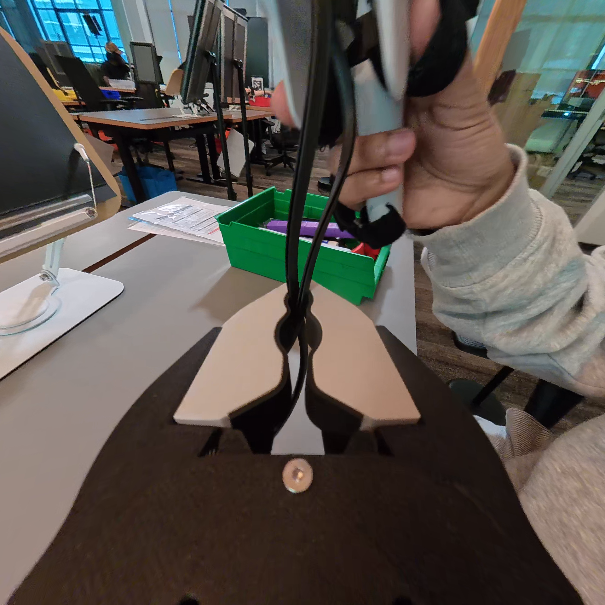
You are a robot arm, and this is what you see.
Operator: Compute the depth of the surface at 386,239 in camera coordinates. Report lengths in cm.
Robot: Somewhere near 16.6 cm.
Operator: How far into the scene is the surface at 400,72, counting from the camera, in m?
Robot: Approximately 0.097 m.
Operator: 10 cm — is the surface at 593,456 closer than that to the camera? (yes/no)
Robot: No.
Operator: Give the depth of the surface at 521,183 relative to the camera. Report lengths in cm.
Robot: Maybe 16.2 cm.
